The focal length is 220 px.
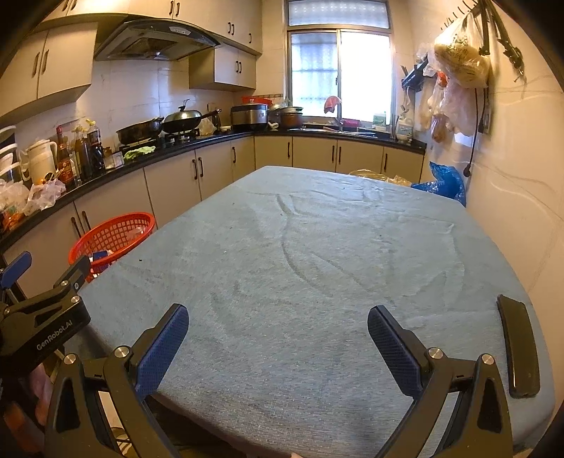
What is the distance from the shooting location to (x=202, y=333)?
0.602 ft

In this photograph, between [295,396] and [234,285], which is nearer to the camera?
[295,396]

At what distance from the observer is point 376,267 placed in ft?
0.875

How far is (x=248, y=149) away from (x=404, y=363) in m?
1.850

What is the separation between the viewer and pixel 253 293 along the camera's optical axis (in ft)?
0.757

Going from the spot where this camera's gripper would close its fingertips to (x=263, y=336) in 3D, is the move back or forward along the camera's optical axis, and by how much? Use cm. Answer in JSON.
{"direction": "forward", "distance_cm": 5.5}

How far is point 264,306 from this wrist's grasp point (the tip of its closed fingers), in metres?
0.092

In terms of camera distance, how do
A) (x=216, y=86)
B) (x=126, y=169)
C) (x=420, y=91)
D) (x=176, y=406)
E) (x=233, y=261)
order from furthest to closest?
1. (x=216, y=86)
2. (x=420, y=91)
3. (x=126, y=169)
4. (x=233, y=261)
5. (x=176, y=406)

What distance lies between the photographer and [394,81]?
1427mm

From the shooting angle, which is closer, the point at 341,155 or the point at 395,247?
the point at 395,247

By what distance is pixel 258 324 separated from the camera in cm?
19.6

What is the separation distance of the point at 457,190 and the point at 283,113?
66.86 inches

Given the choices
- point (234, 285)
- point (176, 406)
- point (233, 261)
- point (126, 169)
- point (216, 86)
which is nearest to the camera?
point (176, 406)

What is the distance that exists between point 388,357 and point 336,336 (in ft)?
0.353

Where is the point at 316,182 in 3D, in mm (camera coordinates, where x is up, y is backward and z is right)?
(166, -572, 106)

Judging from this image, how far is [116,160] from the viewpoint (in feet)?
2.358

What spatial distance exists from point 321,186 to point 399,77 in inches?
76.98

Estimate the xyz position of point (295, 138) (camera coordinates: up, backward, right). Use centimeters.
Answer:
(85.2, -161.0, 14.3)

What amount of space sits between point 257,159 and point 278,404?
6.256 ft

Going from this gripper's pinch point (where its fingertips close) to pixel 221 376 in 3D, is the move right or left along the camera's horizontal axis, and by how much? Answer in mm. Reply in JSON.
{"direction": "left", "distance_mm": 47}

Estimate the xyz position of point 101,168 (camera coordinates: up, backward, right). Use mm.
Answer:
(355, -728, -842)

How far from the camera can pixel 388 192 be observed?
20.75 inches

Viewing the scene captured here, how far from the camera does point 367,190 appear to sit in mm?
534

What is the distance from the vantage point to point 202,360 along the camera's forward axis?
15.8 centimetres

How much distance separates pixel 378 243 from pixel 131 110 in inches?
66.04

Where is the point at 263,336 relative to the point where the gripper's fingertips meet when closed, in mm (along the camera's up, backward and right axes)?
(-49, -55, -14)

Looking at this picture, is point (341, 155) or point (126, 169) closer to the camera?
point (126, 169)
